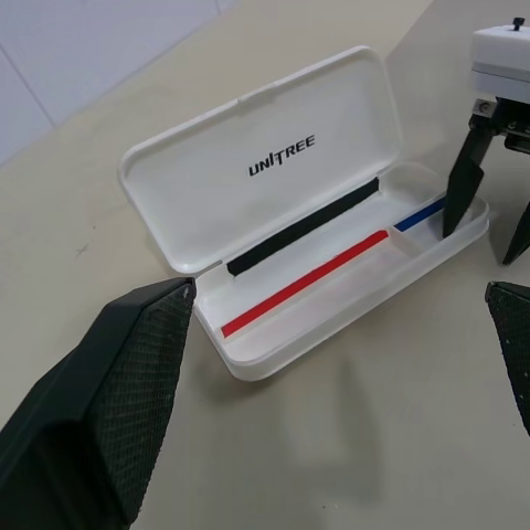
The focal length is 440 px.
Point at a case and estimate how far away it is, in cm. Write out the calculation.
Location: (281, 198)
Opposite edges: (183, 273), (400, 131)
Size in the image = √((400 - 183)² + (273 - 131)²) = 259 px
True size ≈ 18.2 cm
Distance from the camera = focal length · true size / size in the image = 440 · 18.2 / 259 = 30.9 cm
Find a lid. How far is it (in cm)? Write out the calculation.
Location: (226, 179)
Opposite edges: (144, 219), (393, 106)
Size in the image = √((393 - 144)² + (219 - 106)²) = 273 px
True size ≈ 18.3 cm
Distance from the camera = focal length · true size / size in the image = 440 · 18.3 / 273 = 29.5 cm
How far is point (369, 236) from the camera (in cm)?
30.7
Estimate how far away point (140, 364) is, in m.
0.071
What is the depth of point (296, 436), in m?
0.218
